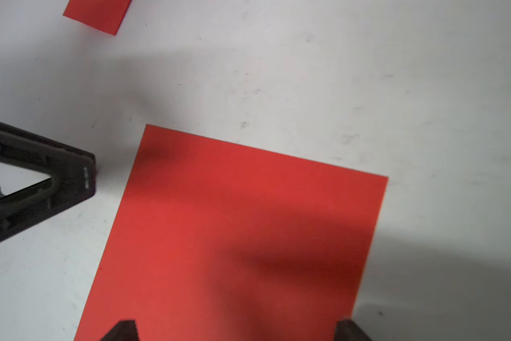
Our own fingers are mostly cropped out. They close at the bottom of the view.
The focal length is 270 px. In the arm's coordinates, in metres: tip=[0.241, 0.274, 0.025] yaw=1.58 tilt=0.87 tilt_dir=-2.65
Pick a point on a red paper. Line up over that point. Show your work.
Red paper: pixel (233, 261)
Spot straight below the gripper: (261, 322)
Gap right in the picture ~ -0.014 m
Gap up in the picture ~ 0.023 m
Picture right, in the arm's axes = (cos(yaw), sin(yaw)) = (cos(1.58), sin(1.58)) = (-0.009, 1.000)
Picture up, in the arm's axes = (-sin(yaw), cos(yaw)) = (-1.000, -0.009)
Move = gap right * picture right + gap up * picture up = -0.014 * (-0.009, 1.000) + 0.023 * (-1.000, -0.009) = (-0.023, -0.014) m
Target = tip + move = (0.241, 0.274) + (-0.023, -0.014) = (0.218, 0.260) m
Distance to move = sqrt((-0.023)**2 + (-0.014)**2) = 0.027 m
Lined up already (within 0.02 m)? 0.027 >= 0.02, so no
